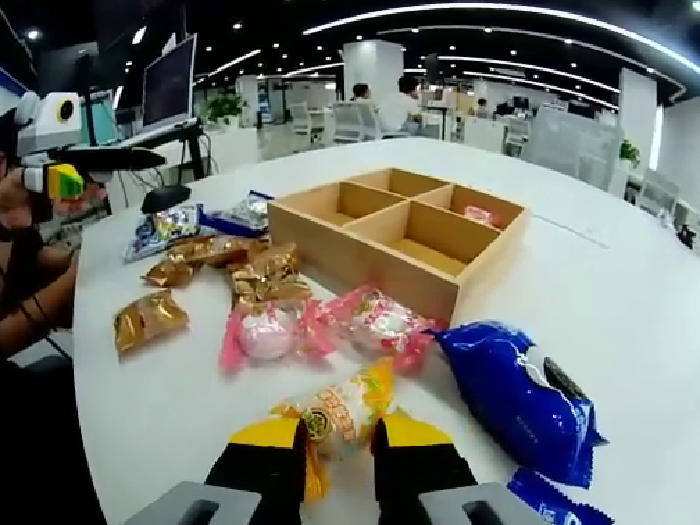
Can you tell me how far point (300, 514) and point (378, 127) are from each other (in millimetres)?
3246

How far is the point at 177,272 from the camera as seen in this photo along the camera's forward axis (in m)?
0.25

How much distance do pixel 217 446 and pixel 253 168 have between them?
631 mm

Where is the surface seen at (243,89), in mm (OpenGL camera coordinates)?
(-1987, 3367, -4665)

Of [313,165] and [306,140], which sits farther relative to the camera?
[306,140]

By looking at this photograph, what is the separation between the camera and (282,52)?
455.3 centimetres

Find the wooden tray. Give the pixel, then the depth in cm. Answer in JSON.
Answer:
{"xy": [388, 234], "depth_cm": 27.5}

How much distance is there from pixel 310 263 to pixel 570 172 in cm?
123.6

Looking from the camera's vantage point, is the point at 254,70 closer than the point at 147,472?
No

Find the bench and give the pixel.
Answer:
(677, 321)

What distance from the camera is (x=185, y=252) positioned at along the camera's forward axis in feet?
0.89

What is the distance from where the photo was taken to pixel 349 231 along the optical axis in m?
0.23

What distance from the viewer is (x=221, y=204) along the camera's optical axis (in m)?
0.43

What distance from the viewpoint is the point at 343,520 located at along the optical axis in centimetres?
9.0

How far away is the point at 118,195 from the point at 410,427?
1.73 metres

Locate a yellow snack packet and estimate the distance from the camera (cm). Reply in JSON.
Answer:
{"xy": [340, 414], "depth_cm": 10.0}

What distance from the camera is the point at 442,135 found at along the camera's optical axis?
3.37 m

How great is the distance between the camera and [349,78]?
16.293ft

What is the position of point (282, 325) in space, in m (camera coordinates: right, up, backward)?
(-0.041, -0.039, -0.174)

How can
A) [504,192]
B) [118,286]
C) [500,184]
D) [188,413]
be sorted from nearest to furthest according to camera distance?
[188,413] < [118,286] < [504,192] < [500,184]
